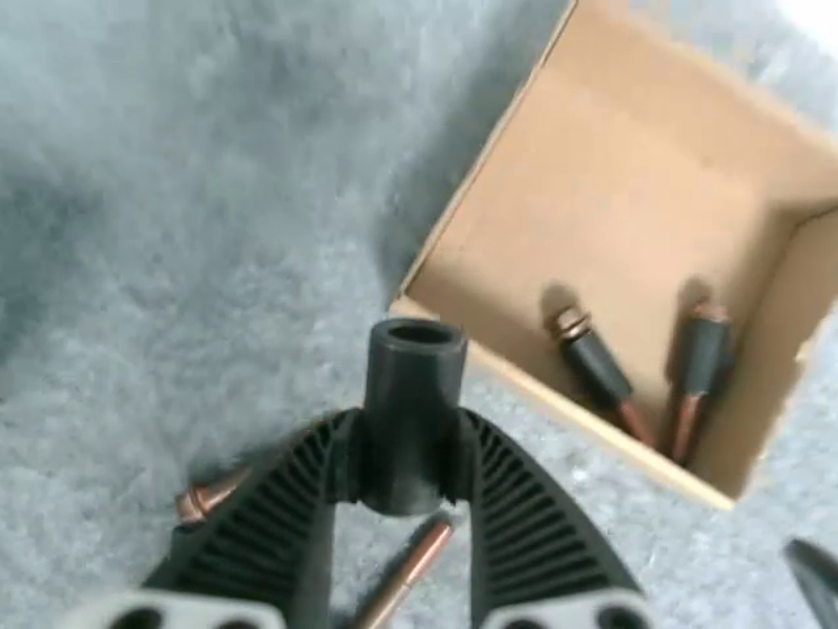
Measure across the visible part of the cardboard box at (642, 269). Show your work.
Physical span ≈ 15.2 cm
Opposite edges: (555, 413), (753, 91)
Apparent span = √((753 - 555)² + (413 - 91)²) = 378 px
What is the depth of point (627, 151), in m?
0.284
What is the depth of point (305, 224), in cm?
26.9
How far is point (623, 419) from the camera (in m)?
0.266
